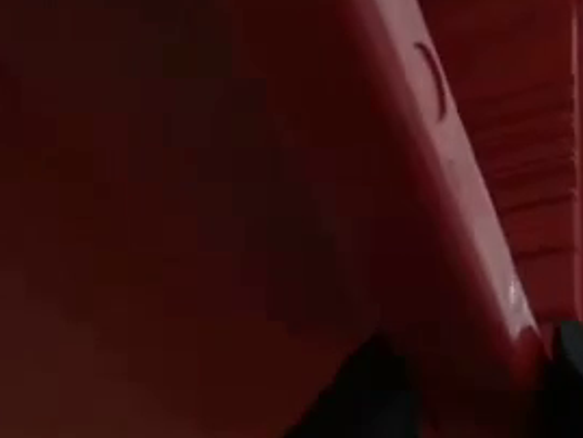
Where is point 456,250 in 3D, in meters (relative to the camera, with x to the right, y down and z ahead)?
(0.019, 0.004, 0.081)

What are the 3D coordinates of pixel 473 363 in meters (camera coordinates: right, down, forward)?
(0.024, 0.019, 0.089)

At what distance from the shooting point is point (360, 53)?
2.74 inches

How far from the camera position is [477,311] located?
3.33 inches

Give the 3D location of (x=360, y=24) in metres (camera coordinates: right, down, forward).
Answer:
(0.007, -0.019, 0.068)

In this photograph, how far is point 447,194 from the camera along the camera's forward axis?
78 mm

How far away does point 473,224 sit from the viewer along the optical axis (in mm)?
83

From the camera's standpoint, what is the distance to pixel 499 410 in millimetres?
92

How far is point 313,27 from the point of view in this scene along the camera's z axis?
0.069 m

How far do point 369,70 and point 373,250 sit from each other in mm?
22

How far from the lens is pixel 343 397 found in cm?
7.7

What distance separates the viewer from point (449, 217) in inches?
3.09

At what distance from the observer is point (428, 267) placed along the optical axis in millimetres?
82
